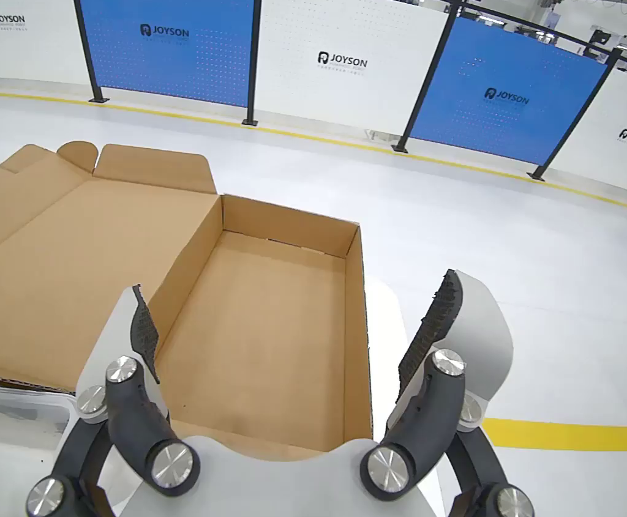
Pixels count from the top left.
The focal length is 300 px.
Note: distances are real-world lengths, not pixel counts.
Euclidean distance point (389, 130) to point (504, 447): 2.45 metres
Euclidean distance point (577, 479) to point (189, 171): 1.50 metres
sensor-to-point (13, 74) distance: 2.22 metres
depth of point (504, 447): 0.99 metres
point (27, 123) minus point (189, 171) depth: 1.47 metres
point (406, 45) depth: 2.23 metres
depth at point (577, 479): 0.95 metres
point (389, 130) distance from viewpoint: 2.68 metres
